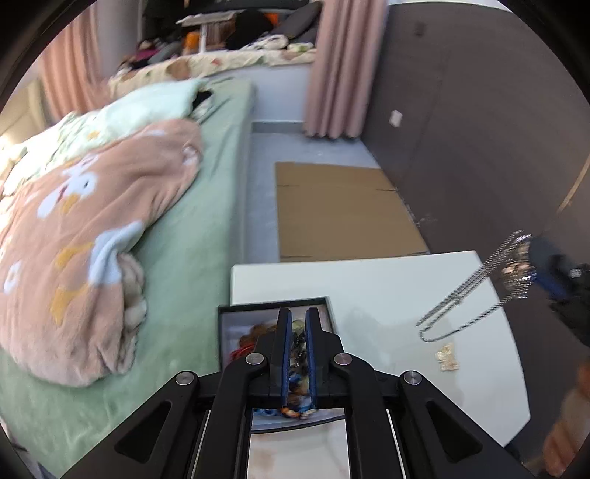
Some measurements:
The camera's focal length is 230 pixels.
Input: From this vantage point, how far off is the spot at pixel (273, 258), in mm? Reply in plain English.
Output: Close to 844 mm.
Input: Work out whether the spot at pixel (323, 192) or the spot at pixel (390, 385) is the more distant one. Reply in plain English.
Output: That would be the spot at pixel (323, 192).
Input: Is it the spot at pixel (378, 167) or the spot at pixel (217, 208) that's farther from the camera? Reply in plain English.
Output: The spot at pixel (378, 167) is further.
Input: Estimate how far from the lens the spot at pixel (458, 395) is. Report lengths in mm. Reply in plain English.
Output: 198 mm, roughly.
